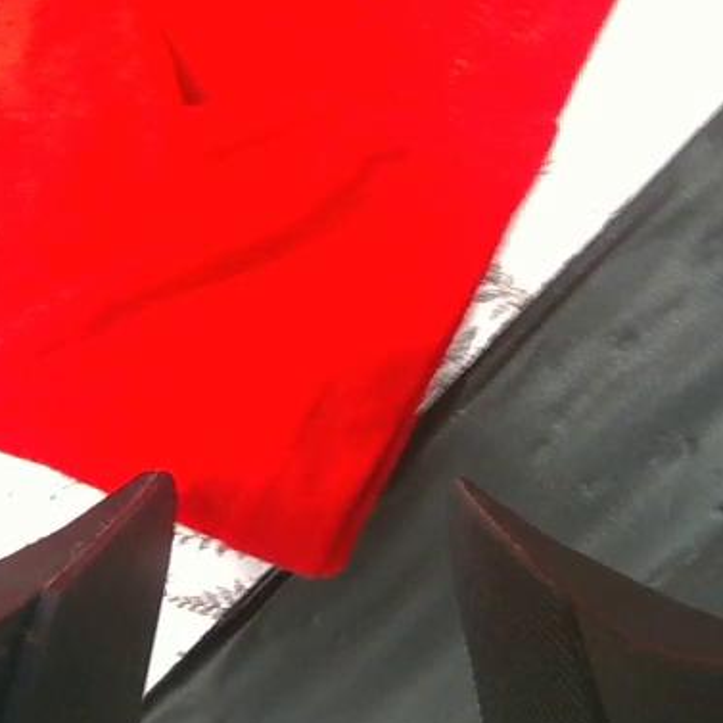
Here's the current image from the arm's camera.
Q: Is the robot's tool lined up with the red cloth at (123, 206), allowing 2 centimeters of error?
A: No.
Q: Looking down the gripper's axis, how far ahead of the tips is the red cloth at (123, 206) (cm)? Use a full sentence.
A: Along the gripper's pointing direction, the red cloth at (123, 206) lies ahead of the fingertips by 4.6 centimeters.
